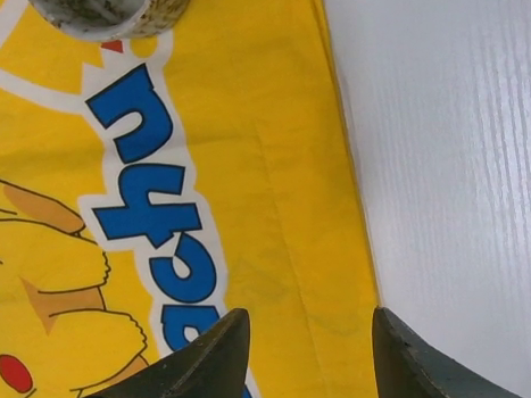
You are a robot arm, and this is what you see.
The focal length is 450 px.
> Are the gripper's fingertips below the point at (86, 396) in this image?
no
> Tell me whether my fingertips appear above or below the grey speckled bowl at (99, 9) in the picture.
below
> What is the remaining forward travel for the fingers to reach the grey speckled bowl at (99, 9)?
15.5 cm
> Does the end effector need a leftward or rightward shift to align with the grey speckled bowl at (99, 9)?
left
